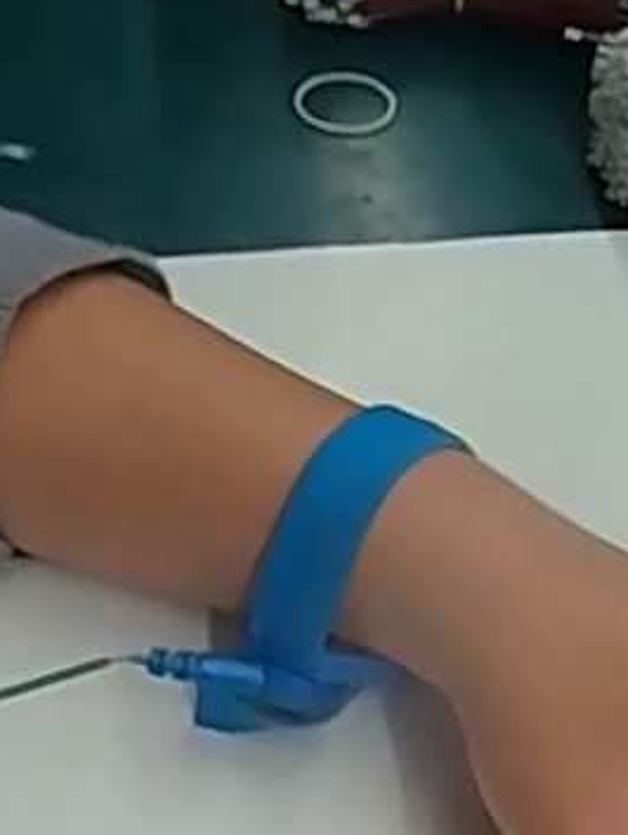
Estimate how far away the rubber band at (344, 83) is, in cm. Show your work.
Opposite edges: (290, 105), (398, 105)
True span ≈ 3.6 cm
Span in the image = 398 − 290 = 108 px
Focal length ≈ 1480 px
Depth = focal length × true span / span in the image = 1480 × 3.6 / 108 = 49.3 cm
